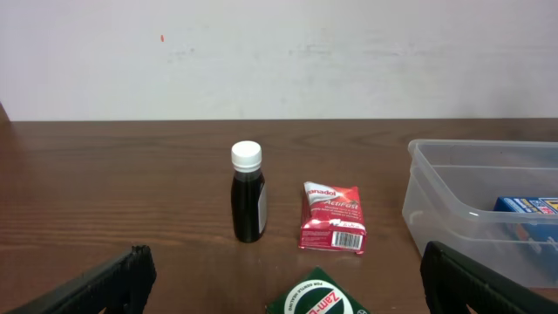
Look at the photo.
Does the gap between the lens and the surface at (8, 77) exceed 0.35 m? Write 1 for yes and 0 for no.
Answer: 1
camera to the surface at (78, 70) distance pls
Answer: roughly 0.554 m
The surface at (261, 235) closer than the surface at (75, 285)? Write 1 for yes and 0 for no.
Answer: 0
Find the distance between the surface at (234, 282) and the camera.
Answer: roughly 0.279 m
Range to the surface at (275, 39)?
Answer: roughly 0.531 m
